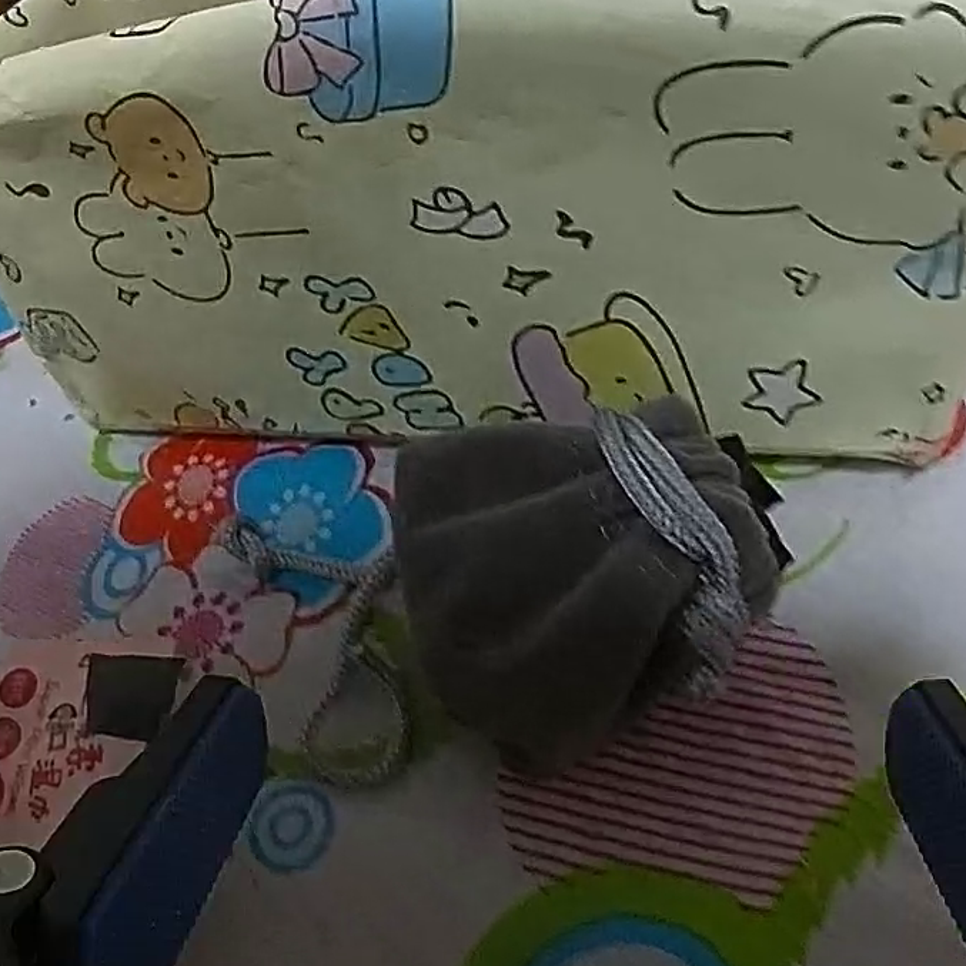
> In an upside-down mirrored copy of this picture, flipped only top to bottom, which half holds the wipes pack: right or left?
left
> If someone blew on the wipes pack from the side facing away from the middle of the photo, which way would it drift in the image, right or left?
right
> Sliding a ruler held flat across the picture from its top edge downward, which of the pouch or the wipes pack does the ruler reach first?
the pouch
